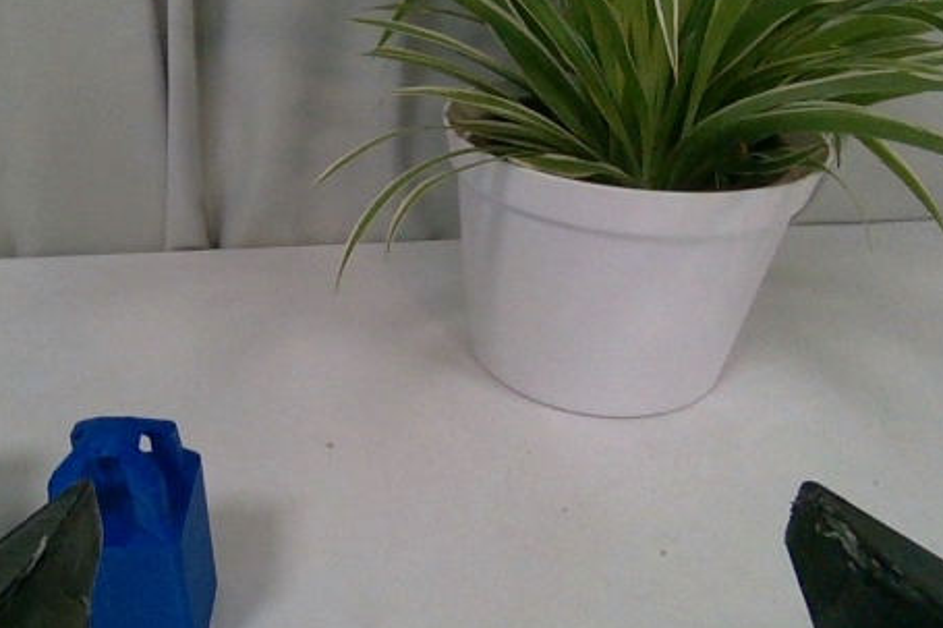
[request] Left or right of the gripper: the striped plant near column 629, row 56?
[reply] Right.
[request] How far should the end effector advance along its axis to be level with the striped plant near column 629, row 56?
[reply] 11.8 in more.
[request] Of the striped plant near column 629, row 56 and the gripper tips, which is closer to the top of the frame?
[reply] The striped plant near column 629, row 56 is closer to the top edge than the gripper tips.
